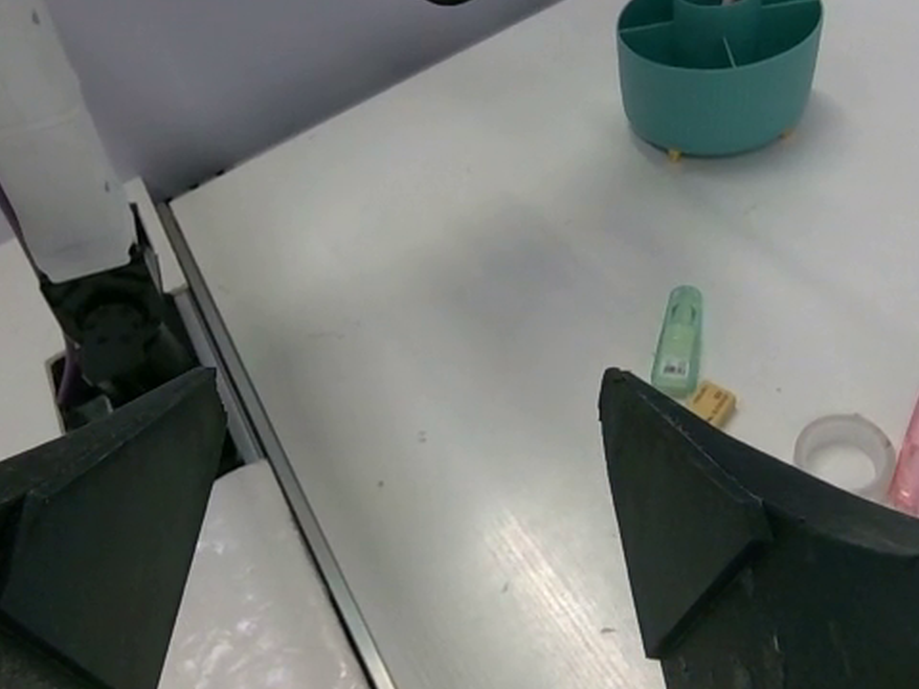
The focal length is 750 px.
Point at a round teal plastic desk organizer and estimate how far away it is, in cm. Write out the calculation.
Pixel: (717, 77)
Edge pixels: (619, 61), (814, 61)
Size in pixels = 814 − 619 = 195 px
True size ≈ 13.9 cm
Depth = focal length × true size / size in pixels = 750 × 13.9 / 195 = 53.5 cm
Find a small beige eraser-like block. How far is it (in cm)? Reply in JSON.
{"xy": [709, 397], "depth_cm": 45.0}
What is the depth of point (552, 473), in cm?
45.1
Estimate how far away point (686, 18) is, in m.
0.556
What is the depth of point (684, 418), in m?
0.114
